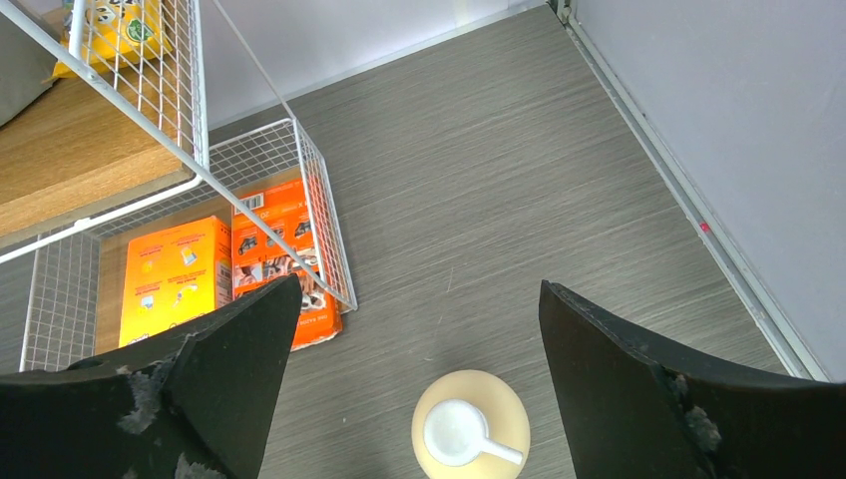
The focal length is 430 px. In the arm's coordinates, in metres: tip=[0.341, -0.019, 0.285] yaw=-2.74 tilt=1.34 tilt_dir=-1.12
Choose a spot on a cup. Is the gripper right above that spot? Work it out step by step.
Cup: at (456, 439)
Where the gripper would land: (471, 368)
Error right in the picture: about 0.000 m
Error up in the picture: about -0.046 m
Picture right, in the arm's axes = (cos(yaw), sin(yaw)) = (cos(-2.74), sin(-2.74)) = (-0.920, -0.391)
Picture up, in the arm's axes = (-sin(yaw), cos(yaw)) = (0.391, -0.920)
Move = error right * picture right + error up * picture up = 0.000 * (-0.920, -0.391) + (-0.046) * (0.391, -0.920) = (-0.018, 0.042) m
New position = tip + move = (0.341, -0.019) + (-0.018, 0.042) = (0.323, 0.023) m
Distance to move = sqrt((-0.018)^2 + 0.042^2) = 0.046 m
Lined up (within 0.02 m)? 0.046 >= 0.02, so no
